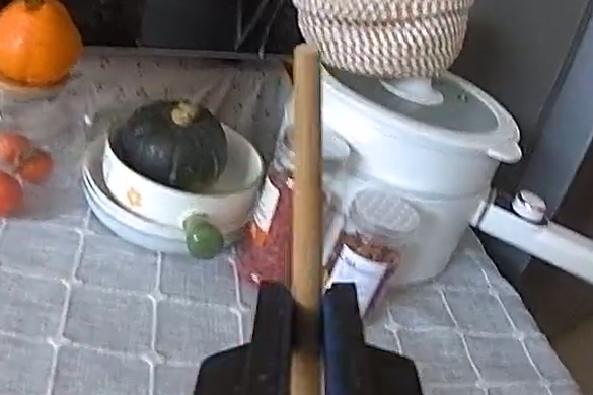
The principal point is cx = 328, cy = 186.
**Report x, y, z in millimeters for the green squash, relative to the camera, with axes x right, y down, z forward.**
(-114, 0, 551)

